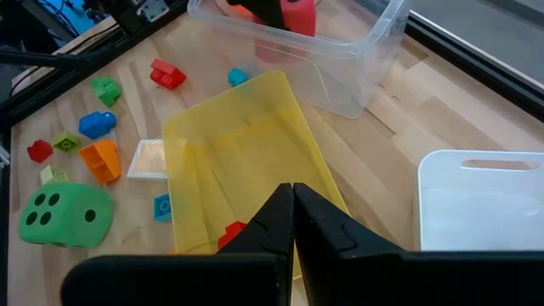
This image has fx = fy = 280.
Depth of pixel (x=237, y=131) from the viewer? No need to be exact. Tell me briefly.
The estimated depth of pixel (x=237, y=131) from the camera is 0.44m.

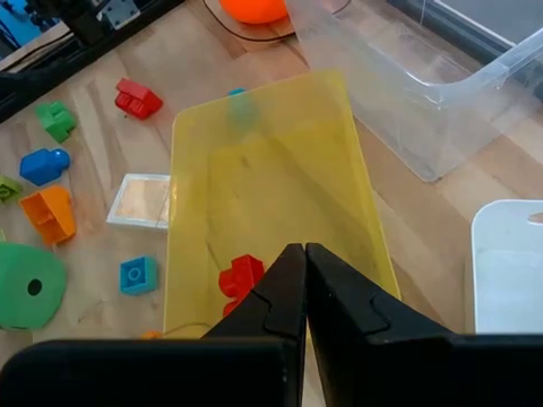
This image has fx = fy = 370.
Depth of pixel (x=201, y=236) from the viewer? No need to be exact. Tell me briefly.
The estimated depth of pixel (x=201, y=236) from the camera is 0.40m.

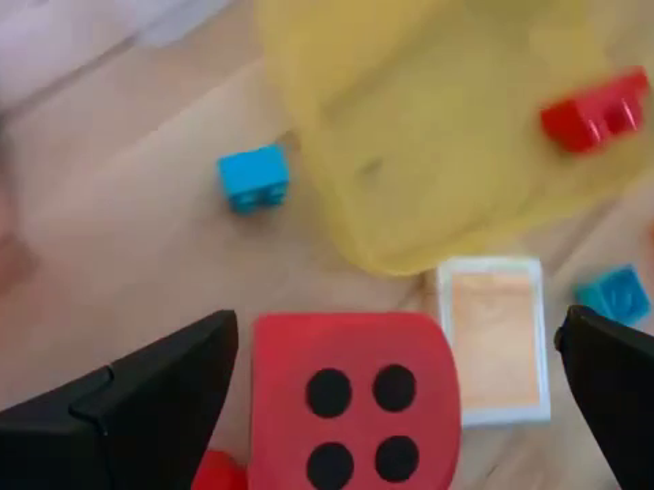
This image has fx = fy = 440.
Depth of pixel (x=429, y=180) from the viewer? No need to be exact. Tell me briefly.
The estimated depth of pixel (x=429, y=180) from the camera is 0.26m.

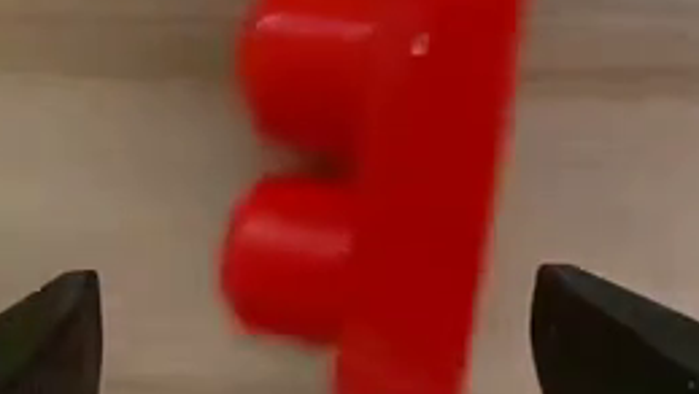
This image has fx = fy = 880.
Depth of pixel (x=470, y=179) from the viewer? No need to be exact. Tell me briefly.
The estimated depth of pixel (x=470, y=179) from the camera is 0.13m.

